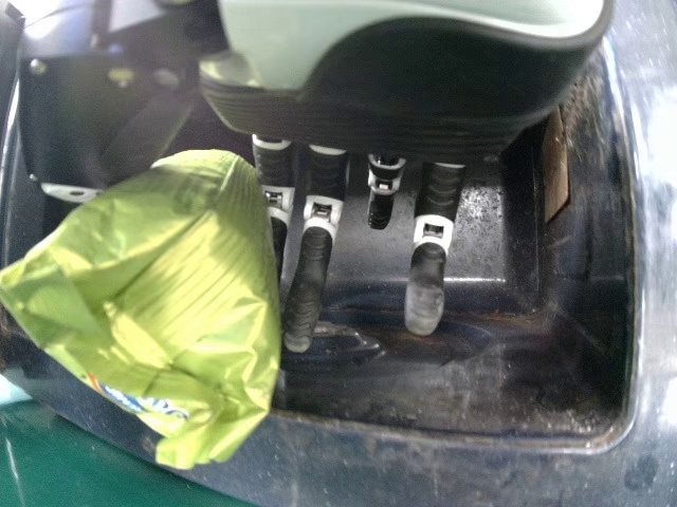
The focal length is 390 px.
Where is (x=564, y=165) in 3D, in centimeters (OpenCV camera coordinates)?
(10.1, -4.3, 18.7)

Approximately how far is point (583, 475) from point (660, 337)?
38mm

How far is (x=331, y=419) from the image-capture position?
10.6 cm

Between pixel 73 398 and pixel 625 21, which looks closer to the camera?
pixel 625 21

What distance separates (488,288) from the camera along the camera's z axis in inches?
14.56

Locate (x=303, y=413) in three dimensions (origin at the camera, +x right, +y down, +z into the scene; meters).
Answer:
(-0.019, 0.049, 0.110)

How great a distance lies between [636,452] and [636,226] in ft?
0.179

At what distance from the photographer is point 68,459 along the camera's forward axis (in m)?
0.133

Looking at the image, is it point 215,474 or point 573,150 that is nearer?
point 215,474

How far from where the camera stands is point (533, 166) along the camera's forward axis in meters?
0.339

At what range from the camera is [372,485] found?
9.8 centimetres

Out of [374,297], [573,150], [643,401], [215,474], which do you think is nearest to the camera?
[643,401]

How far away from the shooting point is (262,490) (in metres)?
0.109

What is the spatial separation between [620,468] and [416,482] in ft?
0.172

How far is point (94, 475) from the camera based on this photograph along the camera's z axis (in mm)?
127

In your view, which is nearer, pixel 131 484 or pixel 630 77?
pixel 630 77

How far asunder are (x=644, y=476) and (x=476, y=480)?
0.043 m

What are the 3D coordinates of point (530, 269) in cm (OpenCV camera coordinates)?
(14.9, 2.0, 34.6)

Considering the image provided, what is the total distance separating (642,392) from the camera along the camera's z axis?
7.6 centimetres

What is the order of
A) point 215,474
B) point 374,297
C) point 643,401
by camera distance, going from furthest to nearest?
point 374,297 > point 215,474 > point 643,401

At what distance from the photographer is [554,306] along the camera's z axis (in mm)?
236

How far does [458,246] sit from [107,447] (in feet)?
1.091

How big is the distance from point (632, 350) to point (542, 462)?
0.114 ft
